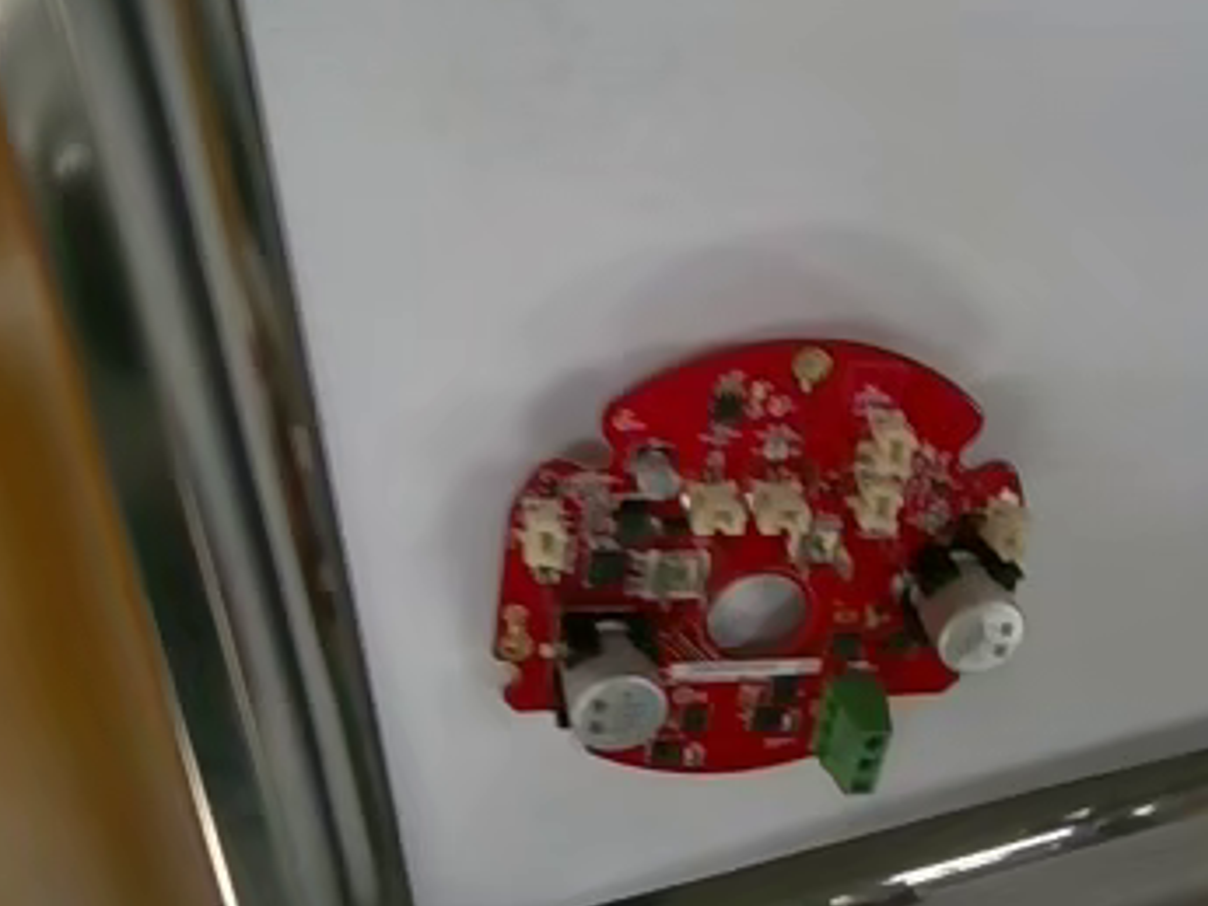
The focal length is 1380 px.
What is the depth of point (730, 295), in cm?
22.8
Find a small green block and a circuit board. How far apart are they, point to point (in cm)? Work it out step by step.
Small green block: pixel (852, 729), depth ≈ 24.3 cm
Circuit board: pixel (747, 533), depth ≈ 22.9 cm
Difference in the image plane ≈ 4.2 cm
Depth difference = 24.3 - 22.9 = 1.4 cm
Total distance = √(difference in the image plane² + depth difference²) = √(4.2² + 1.4²) = 4.4 cm
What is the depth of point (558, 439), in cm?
22.9
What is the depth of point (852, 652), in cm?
24.6
